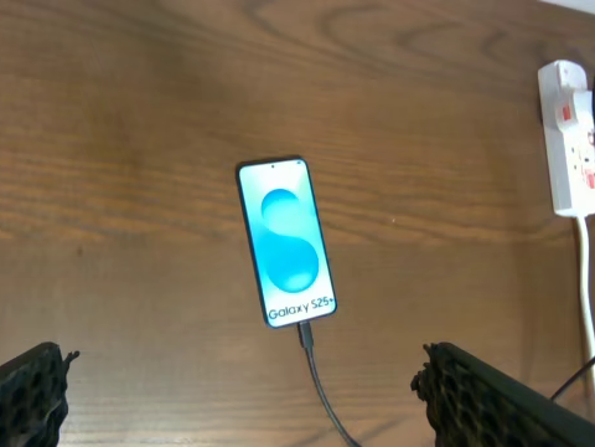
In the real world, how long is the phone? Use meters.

Around 0.158m long.

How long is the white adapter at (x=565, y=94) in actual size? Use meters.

My estimate is 0.203m.

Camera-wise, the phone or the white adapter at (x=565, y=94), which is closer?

I'd say the phone.

